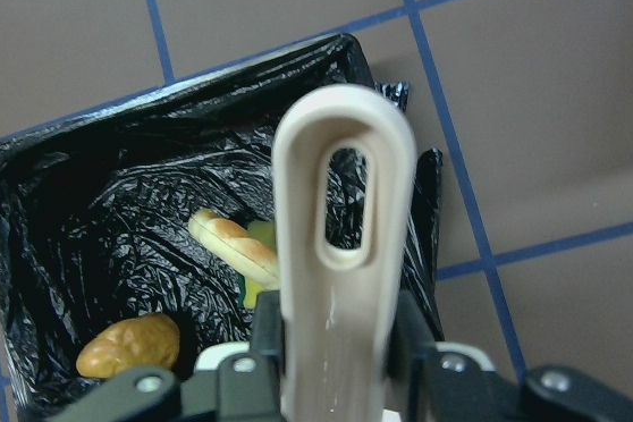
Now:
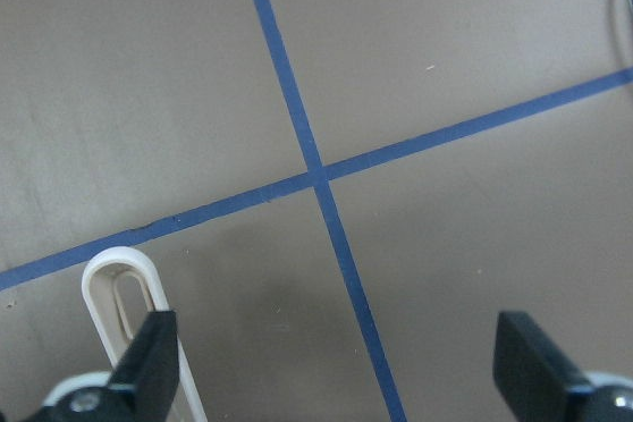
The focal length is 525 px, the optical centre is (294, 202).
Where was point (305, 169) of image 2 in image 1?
out of view
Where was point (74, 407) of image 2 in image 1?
on the gripper
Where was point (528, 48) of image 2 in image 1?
out of view
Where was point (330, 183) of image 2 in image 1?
out of view
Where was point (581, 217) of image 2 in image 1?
out of view
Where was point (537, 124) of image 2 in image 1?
out of view
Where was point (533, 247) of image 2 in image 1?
out of view
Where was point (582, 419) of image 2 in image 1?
on the gripper
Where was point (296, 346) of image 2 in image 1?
out of view
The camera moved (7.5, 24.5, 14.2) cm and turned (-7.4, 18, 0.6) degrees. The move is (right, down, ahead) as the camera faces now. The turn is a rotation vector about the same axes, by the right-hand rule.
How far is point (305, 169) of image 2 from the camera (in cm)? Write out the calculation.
Same point in image 1: out of view, so can't triangulate
Depth by eye ≈ 32.4 cm
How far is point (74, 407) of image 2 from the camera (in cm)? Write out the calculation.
Same point in image 1: it moves with the camera, so can't triangulate
Depth by eye ≈ 9.5 cm
